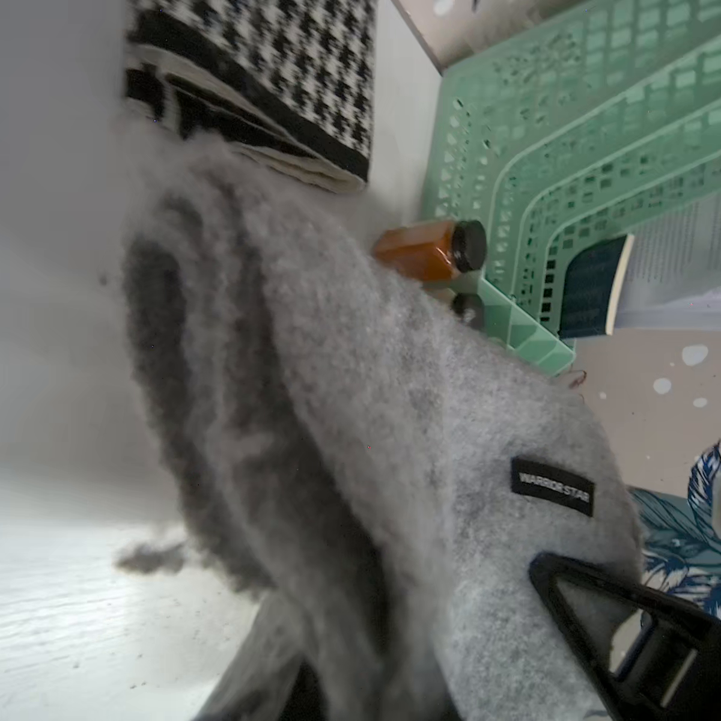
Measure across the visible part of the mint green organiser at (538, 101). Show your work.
Physical size ≈ 28.1 cm
Opposite edges: (519, 35), (672, 209)
Apparent size = √((672 − 519)² + (209 − 35)²) = 232 px
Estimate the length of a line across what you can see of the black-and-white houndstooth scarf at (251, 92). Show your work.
Physical size ≈ 18.1 cm
Opposite edges: (126, 89), (372, 96)
Apparent size = √((372 − 126)² + (96 − 89)²) = 246 px
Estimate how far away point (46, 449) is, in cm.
22.2
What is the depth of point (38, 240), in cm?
21.6
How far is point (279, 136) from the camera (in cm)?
28.6
